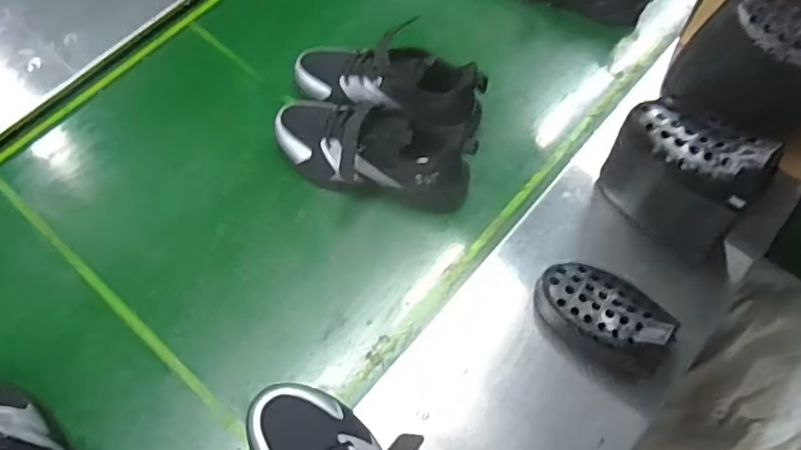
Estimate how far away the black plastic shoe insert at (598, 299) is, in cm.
61.0
